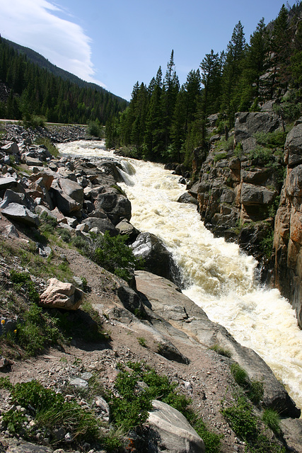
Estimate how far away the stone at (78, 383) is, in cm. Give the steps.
Edges: (69, 382), (88, 383)
Real size ~ 28.5 cm
Size in pixels = sqrt((88 - 69)**2 + (383 - 382)**2) = 19 px
Focal length ~ 280 px
Depth = focal length * real size / size in pixels = 280 * 28.5 / 19 = 420.0 cm
